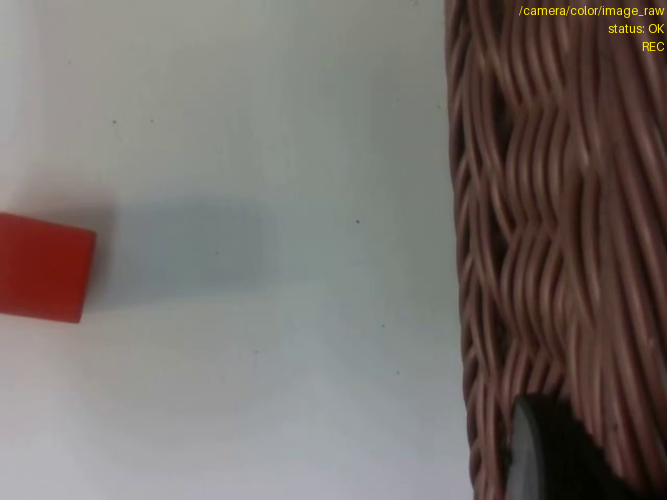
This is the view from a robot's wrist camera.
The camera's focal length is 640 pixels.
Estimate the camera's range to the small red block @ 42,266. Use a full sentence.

The small red block @ 42,266 lies at roughly 0.199 m from the camera.

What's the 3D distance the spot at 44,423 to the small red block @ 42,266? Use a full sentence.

From the spot at 44,423 to the small red block @ 42,266 it is 0.061 m.

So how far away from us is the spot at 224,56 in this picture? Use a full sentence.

From the viewpoint of this photo, the spot at 224,56 is 0.255 m away.

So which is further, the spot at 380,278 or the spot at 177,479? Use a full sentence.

Between the spot at 380,278 and the spot at 177,479, the more distant from the lens is the spot at 380,278.

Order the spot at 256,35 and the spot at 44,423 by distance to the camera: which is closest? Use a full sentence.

Weighing the spot at 256,35 against the spot at 44,423 for camera distance, the nearer is the spot at 44,423.

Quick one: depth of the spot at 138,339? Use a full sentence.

From the lens, the spot at 138,339 is about 0.238 m away.

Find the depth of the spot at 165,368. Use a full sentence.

As far as I can tell, the spot at 165,368 is 0.243 m from the camera.

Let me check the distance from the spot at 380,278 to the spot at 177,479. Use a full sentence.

The vector from the spot at 380,278 to the spot at 177,479 has a length of 0.118 m.

